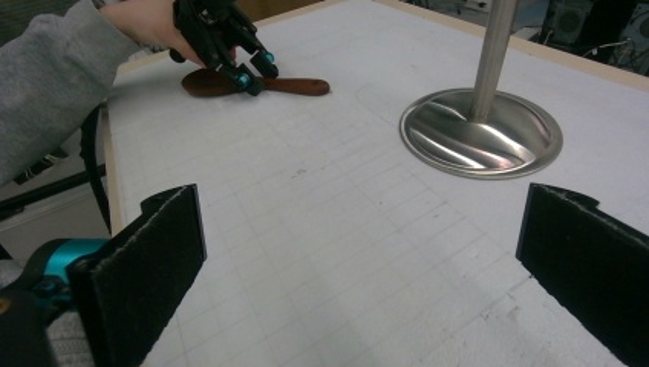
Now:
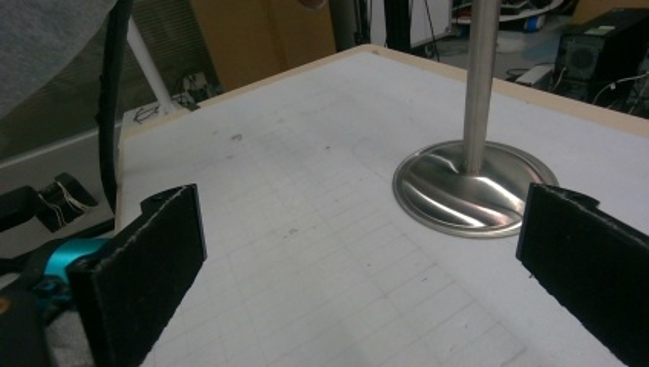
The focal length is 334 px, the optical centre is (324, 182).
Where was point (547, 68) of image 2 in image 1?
[534, 30]
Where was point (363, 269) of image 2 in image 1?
[375, 207]
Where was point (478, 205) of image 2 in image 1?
[482, 150]
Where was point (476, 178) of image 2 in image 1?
[481, 125]
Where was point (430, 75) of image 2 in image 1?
[432, 24]
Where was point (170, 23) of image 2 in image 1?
out of view
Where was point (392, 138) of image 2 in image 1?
[396, 85]
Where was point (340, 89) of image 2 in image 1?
[338, 34]
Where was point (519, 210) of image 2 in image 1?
[521, 156]
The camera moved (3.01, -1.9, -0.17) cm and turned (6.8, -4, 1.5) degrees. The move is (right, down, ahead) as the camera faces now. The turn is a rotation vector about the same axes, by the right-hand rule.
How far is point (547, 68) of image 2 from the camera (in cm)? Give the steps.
Same point in image 1: (534, 30)
Lens distortion: small
Corrected for the turn = (534, 30) rotated by (-6.8, 4, -1.5) degrees = (553, 64)
Disparity in x = 553 - 547 = 6 px, too small to triangulate
Estimated depth ≈ 158.6 cm
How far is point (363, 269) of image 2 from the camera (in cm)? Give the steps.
Same point in image 1: (375, 207)
Lens distortion: small
Corrected for the turn = (375, 207) rotated by (-6.8, 4, -1.5) degrees = (401, 246)
Disparity in x = 401 - 363 = 38 px
Pixels from centre = 401 - 324 = 77 px
Depth = (focal length * move right - pixels from centre * move ahead) / disparity = (334 * 3.01 - 77 * (-0.17)) / 38 = (1005.34 - (-13.09)) / 38 = 1018.43 / 38 = 26.8 cm
